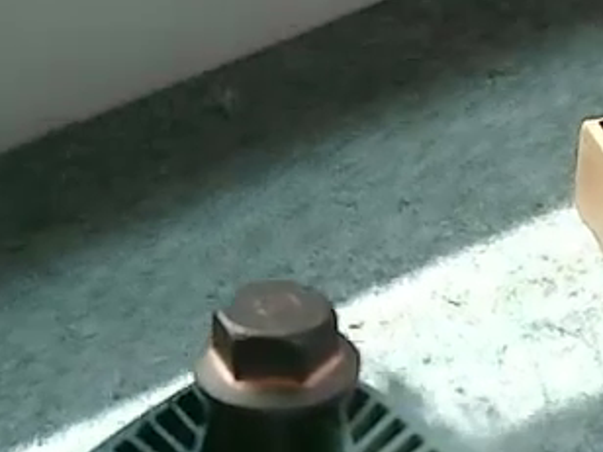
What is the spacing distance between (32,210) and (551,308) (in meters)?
0.26

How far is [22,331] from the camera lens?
15.86 inches

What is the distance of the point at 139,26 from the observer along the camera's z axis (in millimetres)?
482

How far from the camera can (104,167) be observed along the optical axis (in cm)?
47.2

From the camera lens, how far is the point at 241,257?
16.24 inches

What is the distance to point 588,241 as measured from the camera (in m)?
0.39

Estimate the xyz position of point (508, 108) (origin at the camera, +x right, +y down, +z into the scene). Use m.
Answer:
(0.105, -0.059, 0.450)

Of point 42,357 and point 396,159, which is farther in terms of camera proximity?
point 396,159

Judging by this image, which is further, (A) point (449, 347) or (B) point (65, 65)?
(B) point (65, 65)

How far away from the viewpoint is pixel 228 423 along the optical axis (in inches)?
4.58

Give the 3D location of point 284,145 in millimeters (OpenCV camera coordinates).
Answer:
(-9, -42, 460)

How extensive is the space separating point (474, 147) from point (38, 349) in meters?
0.23

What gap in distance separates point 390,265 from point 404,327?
0.115 ft

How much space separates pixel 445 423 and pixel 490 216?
0.359 ft

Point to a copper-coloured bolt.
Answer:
[277,345]

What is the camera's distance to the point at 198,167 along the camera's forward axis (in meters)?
0.46

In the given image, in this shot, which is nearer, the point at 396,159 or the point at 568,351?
the point at 568,351

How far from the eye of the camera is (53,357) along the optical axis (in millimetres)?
390
